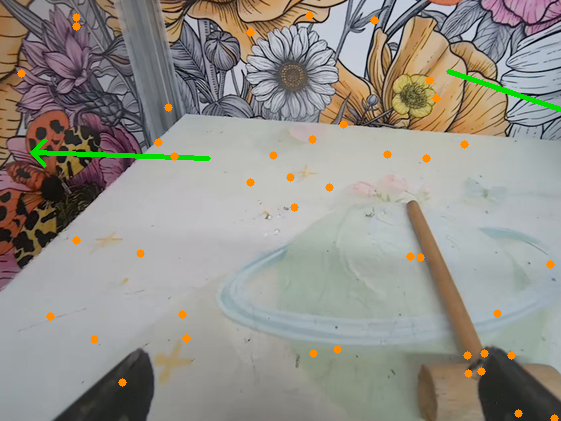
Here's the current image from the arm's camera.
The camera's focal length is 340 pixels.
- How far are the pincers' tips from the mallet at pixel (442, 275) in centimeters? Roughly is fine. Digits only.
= 18
